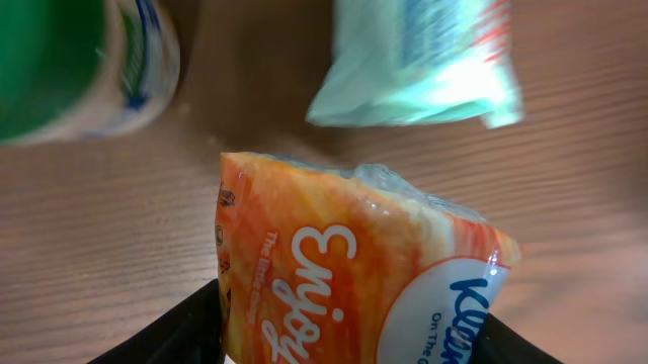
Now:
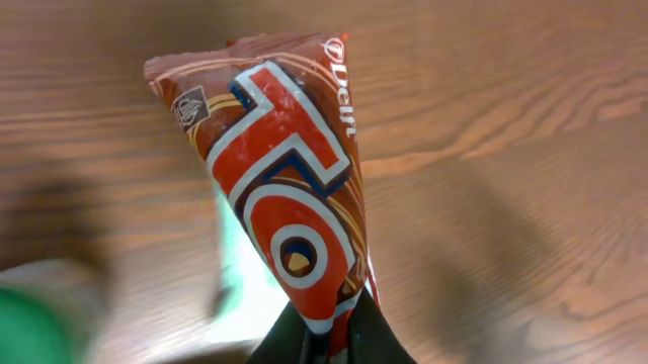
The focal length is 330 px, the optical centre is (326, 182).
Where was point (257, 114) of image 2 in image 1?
moved
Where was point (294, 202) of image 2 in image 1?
moved
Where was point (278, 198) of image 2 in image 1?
moved
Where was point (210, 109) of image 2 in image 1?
moved
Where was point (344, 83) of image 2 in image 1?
moved
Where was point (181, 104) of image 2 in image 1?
moved
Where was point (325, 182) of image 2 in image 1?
moved
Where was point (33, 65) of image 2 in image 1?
out of view
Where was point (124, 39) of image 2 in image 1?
out of view
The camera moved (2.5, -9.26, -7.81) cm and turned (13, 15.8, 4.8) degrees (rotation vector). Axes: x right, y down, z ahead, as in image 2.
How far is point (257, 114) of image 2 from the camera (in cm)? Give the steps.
In image 1: it moved, so can't triangulate
Estimated depth ≈ 7.0 cm
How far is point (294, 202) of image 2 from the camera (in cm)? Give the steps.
In image 1: it moved, so can't triangulate
Estimated depth ≈ 6.8 cm
